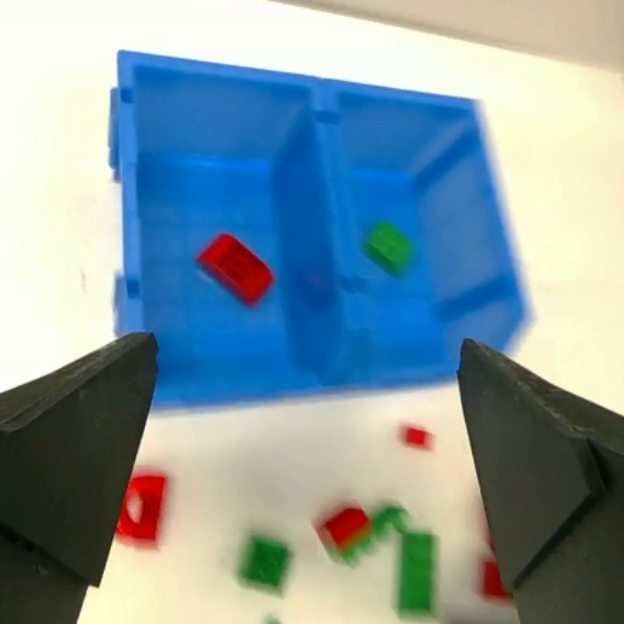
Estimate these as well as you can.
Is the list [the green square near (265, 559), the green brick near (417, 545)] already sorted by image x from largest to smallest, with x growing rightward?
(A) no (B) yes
(A) no
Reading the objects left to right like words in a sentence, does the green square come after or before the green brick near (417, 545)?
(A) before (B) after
(A) before
